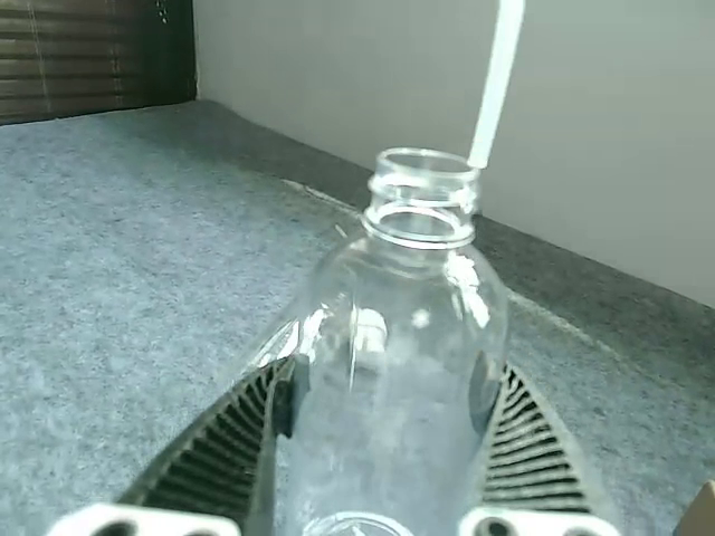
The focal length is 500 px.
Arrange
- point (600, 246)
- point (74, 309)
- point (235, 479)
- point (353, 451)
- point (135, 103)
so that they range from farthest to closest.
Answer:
point (135, 103) → point (600, 246) → point (74, 309) → point (353, 451) → point (235, 479)

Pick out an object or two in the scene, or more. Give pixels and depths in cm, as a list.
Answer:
- bottle (391, 367): 10.3 cm

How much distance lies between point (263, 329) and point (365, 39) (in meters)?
0.35

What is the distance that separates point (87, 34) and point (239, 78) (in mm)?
182

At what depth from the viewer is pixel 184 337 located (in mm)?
305

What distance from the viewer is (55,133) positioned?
55.6cm

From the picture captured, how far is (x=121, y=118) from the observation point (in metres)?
0.62

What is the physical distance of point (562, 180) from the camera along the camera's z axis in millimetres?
450

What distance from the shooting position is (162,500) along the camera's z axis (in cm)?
7.8

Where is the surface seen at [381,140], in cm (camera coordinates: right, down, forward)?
(1.2, -14.2, 55.8)

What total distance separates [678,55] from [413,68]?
23.2cm

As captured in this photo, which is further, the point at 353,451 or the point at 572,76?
the point at 572,76

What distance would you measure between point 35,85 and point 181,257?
38.7 cm

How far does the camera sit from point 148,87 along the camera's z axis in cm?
69.4

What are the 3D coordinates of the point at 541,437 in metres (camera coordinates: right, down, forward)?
(0.032, 0.032, 0.096)

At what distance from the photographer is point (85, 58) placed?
0.62m

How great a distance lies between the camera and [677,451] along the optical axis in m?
0.28

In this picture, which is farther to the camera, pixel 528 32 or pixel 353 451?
pixel 528 32
